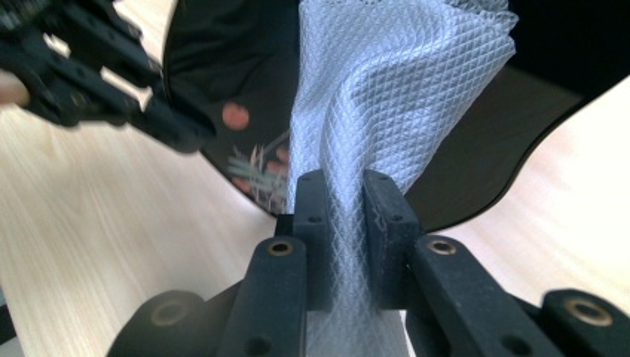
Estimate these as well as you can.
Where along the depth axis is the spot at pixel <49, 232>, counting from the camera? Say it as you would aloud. Two hundred sixty-three millimetres.
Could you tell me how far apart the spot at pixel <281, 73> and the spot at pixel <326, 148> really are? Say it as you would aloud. Sixty-seven millimetres.
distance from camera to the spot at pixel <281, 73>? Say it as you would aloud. One hundred forty-six millimetres.
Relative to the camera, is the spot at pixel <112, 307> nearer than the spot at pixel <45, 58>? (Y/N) N.
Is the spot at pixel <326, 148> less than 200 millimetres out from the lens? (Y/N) Y.
